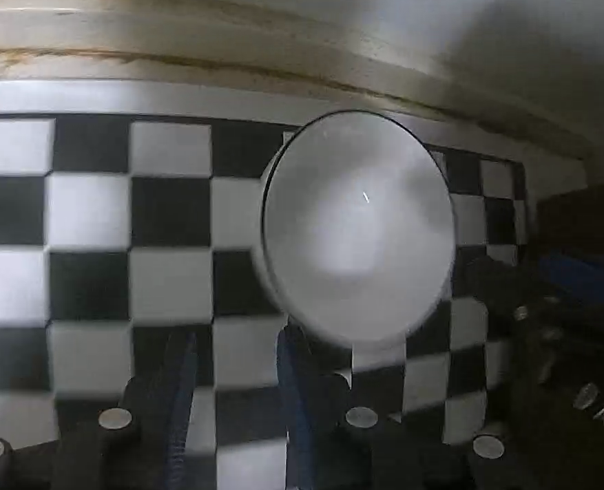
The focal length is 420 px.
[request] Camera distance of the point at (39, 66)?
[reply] In camera coordinates, the point at (39, 66) has a depth of 181 millimetres.
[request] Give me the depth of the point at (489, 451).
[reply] The depth of the point at (489, 451) is 72 millimetres.
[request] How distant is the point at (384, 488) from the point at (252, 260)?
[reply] The distance of the point at (252, 260) from the point at (384, 488) is about 178 millimetres.
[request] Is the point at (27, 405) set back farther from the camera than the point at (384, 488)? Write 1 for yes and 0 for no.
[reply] 1
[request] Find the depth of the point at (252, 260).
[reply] The camera sees the point at (252, 260) at a depth of 232 millimetres.
